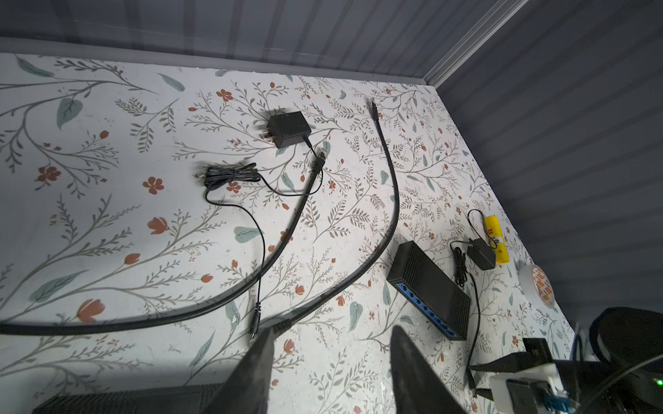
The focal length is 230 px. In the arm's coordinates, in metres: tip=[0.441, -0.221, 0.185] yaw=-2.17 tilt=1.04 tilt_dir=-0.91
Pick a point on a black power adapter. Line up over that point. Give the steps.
Black power adapter: at (288, 128)
Spot straight below the gripper: (246, 342)
Gap right in the picture ≈ 0.010 m
Gap up in the picture ≈ 0.236 m
Picture right, in the arm's axes = (cos(yaw), sin(yaw)) = (cos(-2.17), sin(-2.17)) = (-0.564, -0.826)
Picture up, in the arm's axes = (-sin(yaw), cos(yaw)) = (0.826, -0.564)
Move = gap right * picture right + gap up * picture up = 0.010 * (-0.564, -0.826) + 0.236 * (0.826, -0.564) = (0.189, -0.141) m
New position = tip + move = (0.441, -0.221) + (0.189, -0.141) = (0.630, -0.362) m
Distance to move = sqrt(0.189^2 + (-0.141)^2) = 0.236 m
Lined up before the move (within 0.02 m)? 0.236 >= 0.02, so no
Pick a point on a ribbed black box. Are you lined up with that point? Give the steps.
Ribbed black box: at (418, 278)
Spot straight below the gripper: (246, 342)
Gap right in the picture ≈ 0.221 m
Gap up in the picture ≈ 0.074 m
Picture right, in the arm's axes = (cos(yaw), sin(yaw)) = (cos(-2.17), sin(-2.17)) = (-0.564, -0.826)
Picture up, in the arm's axes = (-sin(yaw), cos(yaw)) = (0.826, -0.564)
Move = gap right * picture right + gap up * picture up = 0.221 * (-0.564, -0.826) + 0.074 * (0.826, -0.564) = (-0.064, -0.224) m
New position = tip + move = (0.441, -0.221) + (-0.064, -0.224) = (0.377, -0.445) m
Distance to move = sqrt((-0.064)^2 + (-0.224)^2) = 0.233 m
Lined up (within 0.02 m)? 0.233 >= 0.02, so no
